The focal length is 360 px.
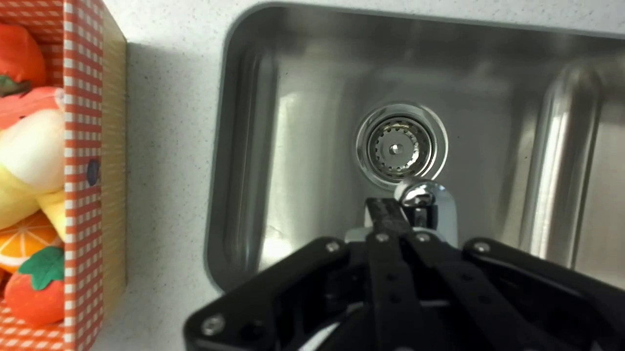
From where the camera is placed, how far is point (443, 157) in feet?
1.516

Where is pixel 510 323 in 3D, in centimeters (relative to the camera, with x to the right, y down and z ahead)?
(4.3, 3.2, 7.8)

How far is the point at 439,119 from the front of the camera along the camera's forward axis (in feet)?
1.496

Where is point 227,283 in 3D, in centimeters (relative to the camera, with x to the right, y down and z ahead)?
(-8.7, 10.8, 36.1)

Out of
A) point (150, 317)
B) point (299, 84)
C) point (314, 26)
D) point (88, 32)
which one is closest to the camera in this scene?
point (88, 32)

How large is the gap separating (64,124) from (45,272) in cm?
10.5

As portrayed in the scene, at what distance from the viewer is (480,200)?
456 millimetres

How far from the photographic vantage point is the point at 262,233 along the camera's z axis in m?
0.459

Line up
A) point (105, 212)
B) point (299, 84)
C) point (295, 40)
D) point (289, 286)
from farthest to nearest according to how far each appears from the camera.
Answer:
point (299, 84) → point (295, 40) → point (105, 212) → point (289, 286)

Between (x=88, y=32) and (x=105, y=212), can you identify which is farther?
(x=105, y=212)

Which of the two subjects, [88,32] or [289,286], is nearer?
[289,286]

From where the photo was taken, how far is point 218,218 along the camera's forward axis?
0.368 meters

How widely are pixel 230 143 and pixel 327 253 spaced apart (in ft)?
1.016

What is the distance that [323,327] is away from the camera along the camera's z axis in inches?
4.60

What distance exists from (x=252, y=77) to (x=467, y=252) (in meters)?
0.360

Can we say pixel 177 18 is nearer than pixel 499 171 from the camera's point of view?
Yes

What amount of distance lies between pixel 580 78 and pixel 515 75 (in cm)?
6.5

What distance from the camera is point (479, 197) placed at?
1.498 feet

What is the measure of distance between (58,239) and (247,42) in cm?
24.8

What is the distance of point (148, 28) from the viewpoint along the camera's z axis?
1.009 feet

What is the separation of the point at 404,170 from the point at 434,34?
182 millimetres

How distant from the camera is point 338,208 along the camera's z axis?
466 mm

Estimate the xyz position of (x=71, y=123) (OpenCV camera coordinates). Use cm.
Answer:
(-14.5, -3.1, 21.4)
